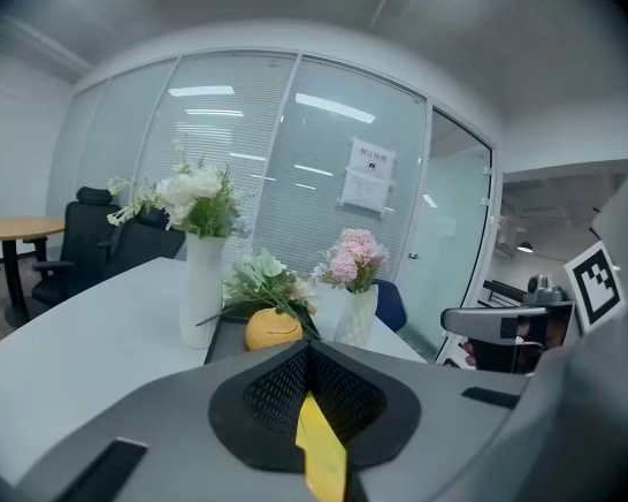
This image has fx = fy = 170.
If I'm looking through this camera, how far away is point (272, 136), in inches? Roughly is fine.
40 inches.
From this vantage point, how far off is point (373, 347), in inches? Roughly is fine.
I'd estimate 17 inches.
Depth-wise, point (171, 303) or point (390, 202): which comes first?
That would be point (171, 303).
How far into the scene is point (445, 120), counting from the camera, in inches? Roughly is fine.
Looks like 47 inches.
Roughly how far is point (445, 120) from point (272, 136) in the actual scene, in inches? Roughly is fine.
Around 63 inches, point to point.
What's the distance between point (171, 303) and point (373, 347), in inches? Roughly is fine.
Somewhere around 23 inches.
